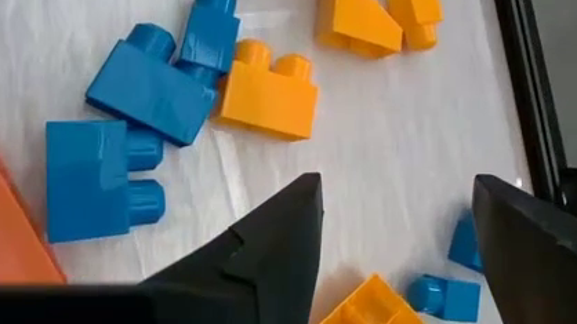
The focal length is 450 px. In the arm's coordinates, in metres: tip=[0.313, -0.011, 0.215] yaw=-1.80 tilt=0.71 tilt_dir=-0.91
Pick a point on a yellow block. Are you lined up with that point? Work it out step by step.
Yellow block: at (370, 321)
Where the gripper would land if lowered vertically: (214, 198)
Offset right in the image ~ 0.108 m
Offset up in the image ~ -0.087 m
Image right, in the arm's axes = (cos(yaw), sin(yaw)) = (cos(-1.80), sin(-1.80)) = (-0.227, -0.974)
Image up, in the arm's axes = (-sin(yaw), cos(yaw)) = (0.974, -0.227)
Move = offset right * image right + offset up * image up = 0.108 * (-0.227, -0.974) + (-0.087) * (0.974, -0.227) = (-0.109, -0.085) m
Target = tip + move = (0.313, -0.011) + (-0.109, -0.085) = (0.204, -0.096) m
Distance to move = sqrt((-0.109)**2 + (-0.085)**2) = 0.138 m
Lined up (within 0.02 m)? 0.138 >= 0.02, so no
